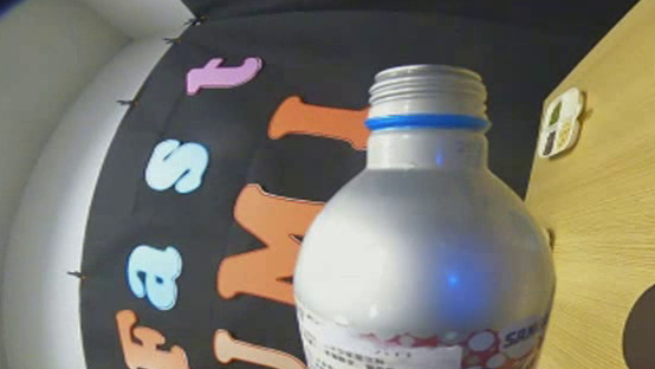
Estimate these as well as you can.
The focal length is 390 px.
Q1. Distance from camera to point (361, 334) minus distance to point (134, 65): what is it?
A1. That's about -104.6cm.

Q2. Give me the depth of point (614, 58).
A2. Estimated at 32.4cm.

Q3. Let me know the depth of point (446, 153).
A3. Estimated at 8.7cm.

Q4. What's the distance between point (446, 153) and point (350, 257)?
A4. It comes to 3.5cm.

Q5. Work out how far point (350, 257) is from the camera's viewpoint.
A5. It's about 7.9cm away.

